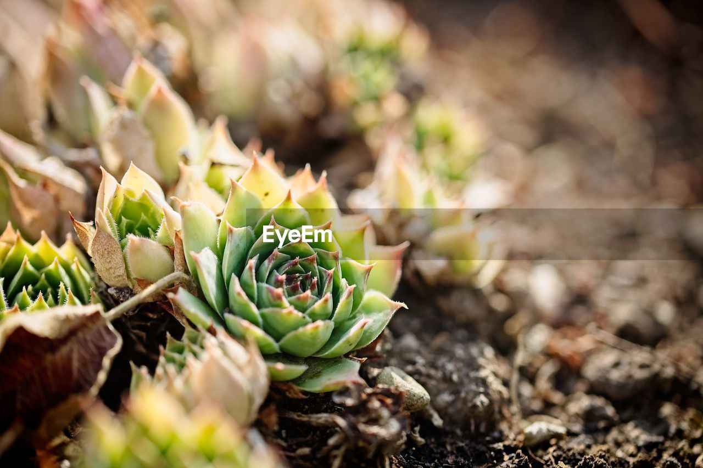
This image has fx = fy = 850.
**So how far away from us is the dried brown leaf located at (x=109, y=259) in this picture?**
7.4 inches

